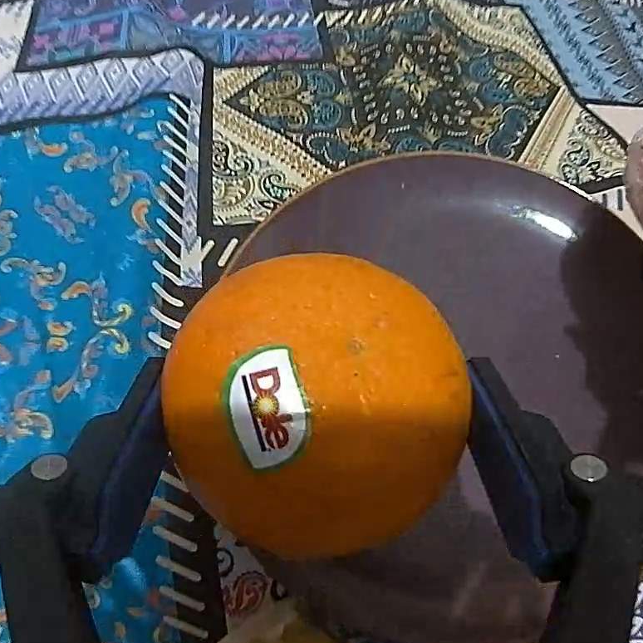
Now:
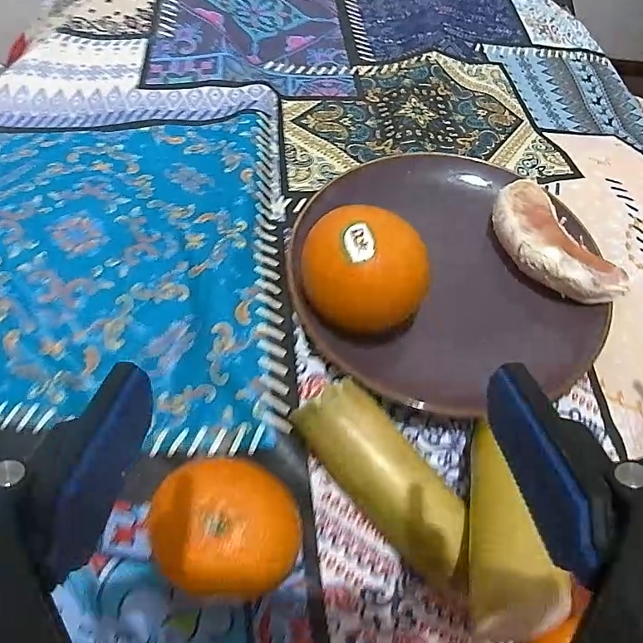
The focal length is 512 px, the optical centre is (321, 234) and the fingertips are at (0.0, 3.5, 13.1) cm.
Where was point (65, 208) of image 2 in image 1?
out of view
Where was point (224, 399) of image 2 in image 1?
[112, 610]
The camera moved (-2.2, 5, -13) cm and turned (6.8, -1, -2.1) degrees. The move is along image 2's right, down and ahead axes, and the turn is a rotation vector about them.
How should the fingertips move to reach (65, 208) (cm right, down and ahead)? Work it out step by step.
Match in image 1: out of view, so can't triangulate
Depth by eye ≈ 29.2 cm
Right of the camera ≈ -16.1 cm
Down from the camera ≈ -1.6 cm
Offset = (right, down, depth) - fingertips = (-16.1, -1.6, 29.2) - (0.0, 3.5, 13.1) = (-16.1, -5.1, 16.1) cm
Between the fingers? no
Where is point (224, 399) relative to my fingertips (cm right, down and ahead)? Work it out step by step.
Match in image 1: (112, 610)
Lens distortion: too large to triangulate
Depth by eye ≈ 23.4 cm
Right of the camera ≈ -4.7 cm
Down from the camera ≈ 7.9 cm
Offset = (right, down, depth) - fingertips = (-4.7, 7.9, 23.4) - (0.0, 3.5, 13.1) = (-4.7, 4.4, 10.3) cm
Between the fingers? no
